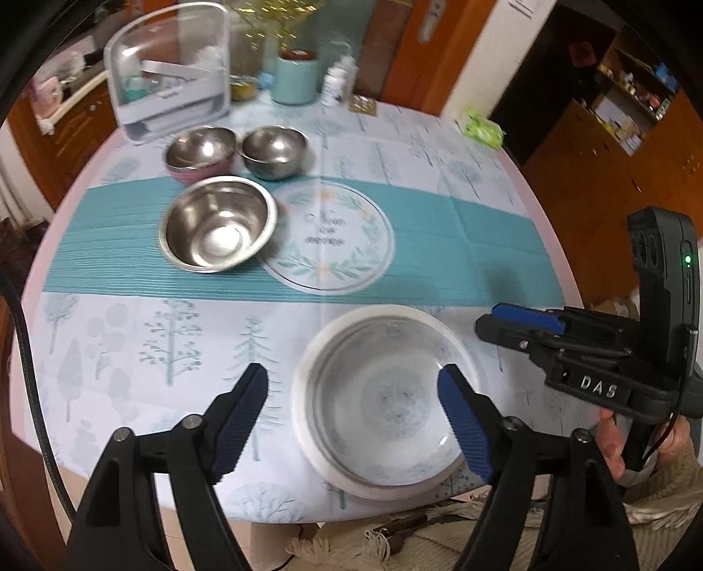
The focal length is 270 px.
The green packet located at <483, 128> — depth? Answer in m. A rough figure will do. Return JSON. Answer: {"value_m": 0.61}
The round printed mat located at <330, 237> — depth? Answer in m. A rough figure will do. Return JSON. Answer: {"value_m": 0.37}
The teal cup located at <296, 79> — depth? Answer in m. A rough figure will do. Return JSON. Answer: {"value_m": 0.45}
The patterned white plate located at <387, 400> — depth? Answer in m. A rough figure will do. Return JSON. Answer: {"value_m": 0.27}
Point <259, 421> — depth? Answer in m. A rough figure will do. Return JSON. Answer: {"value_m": 0.25}
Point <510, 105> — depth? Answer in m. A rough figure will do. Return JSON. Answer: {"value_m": 2.02}
